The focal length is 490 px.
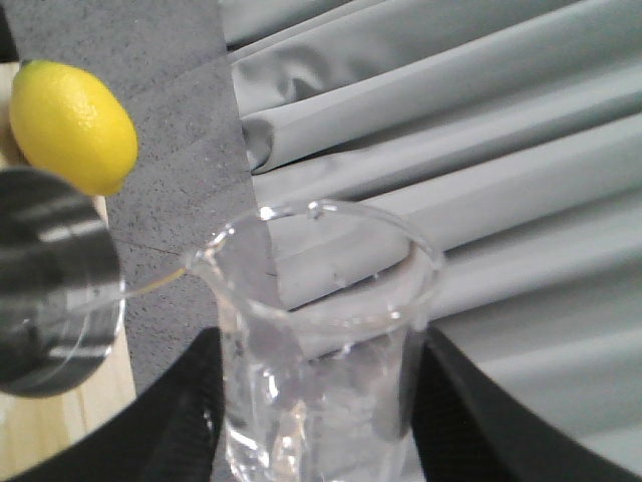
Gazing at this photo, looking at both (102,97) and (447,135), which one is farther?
(447,135)

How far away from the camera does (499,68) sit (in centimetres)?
62.3

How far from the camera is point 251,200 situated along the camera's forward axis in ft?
2.24

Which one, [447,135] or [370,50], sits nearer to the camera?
[447,135]

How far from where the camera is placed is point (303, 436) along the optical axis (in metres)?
0.10

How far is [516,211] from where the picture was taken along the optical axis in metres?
0.58

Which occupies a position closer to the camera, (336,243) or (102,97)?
(336,243)

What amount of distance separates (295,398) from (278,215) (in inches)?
1.78

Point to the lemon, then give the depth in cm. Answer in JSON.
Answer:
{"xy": [73, 125], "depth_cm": 29.0}

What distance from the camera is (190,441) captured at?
83 mm

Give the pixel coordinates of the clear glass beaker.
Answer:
[321, 332]

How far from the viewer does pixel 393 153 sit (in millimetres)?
645

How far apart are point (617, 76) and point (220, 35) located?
54.8 cm

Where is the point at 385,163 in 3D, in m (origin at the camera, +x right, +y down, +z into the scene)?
(0.079, -0.088, 0.641)

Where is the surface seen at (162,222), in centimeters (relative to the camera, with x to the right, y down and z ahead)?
(-15.5, -0.8, 46.9)

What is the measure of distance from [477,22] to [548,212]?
11.06 inches

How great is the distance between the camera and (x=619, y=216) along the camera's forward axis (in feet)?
1.86

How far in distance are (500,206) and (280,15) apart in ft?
1.45

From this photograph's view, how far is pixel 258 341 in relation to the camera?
0.09 m
